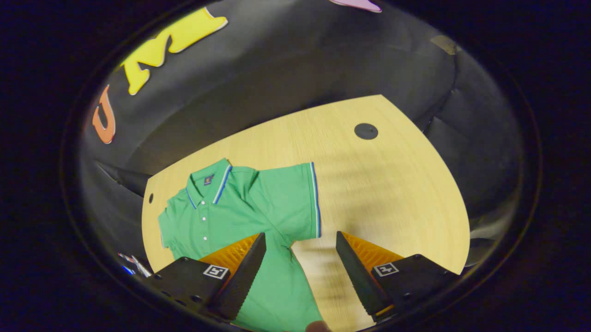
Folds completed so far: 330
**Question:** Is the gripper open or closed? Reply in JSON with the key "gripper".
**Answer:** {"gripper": "open"}

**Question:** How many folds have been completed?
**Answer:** 330 folds

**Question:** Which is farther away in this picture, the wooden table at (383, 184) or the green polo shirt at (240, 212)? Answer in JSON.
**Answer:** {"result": "green polo shirt"}

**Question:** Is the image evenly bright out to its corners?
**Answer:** No, the corners are black, with the scene showing only inside a rounded fisheye view.

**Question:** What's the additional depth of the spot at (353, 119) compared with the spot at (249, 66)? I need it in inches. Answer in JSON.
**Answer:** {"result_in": 3.5}

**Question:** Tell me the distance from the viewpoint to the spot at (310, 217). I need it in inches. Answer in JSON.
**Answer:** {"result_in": 9.2}

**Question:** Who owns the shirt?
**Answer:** I can't tell from the photo who owns it.

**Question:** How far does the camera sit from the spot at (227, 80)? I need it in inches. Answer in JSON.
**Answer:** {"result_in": 9.9}

